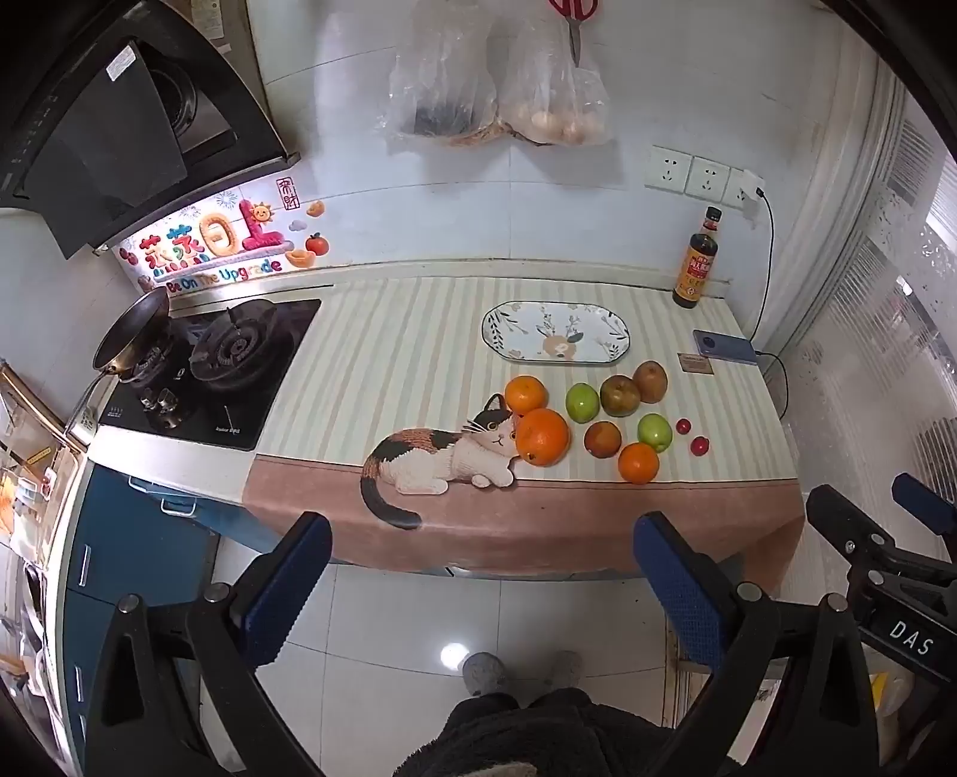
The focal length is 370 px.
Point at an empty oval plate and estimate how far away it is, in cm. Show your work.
Location: (557, 332)
Endpoints: (479, 330), (630, 334)
Size in pixels = sqrt((630 - 479)^2 + (334 - 330)^2) = 151 px
Physical size ≈ 28.4 cm
Distance = focal length * physical size / size in pixels = 370 * 28.4 / 151 = 69.6 cm
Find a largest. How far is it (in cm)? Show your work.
Location: (543, 437)
Endpoints: (539, 466), (547, 408)
Size in pixels = sqrt((547 - 539)^2 + (466 - 408)^2) = 59 px
Physical size ≈ 8.2 cm
Distance = focal length * physical size / size in pixels = 370 * 8.2 / 59 = 51.4 cm
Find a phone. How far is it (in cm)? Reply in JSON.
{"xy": [725, 347], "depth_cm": 64.7}
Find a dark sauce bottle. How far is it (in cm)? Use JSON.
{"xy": [697, 260], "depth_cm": 62.2}
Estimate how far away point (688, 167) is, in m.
0.508
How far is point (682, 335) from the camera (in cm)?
67.5
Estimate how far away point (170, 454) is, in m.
0.562
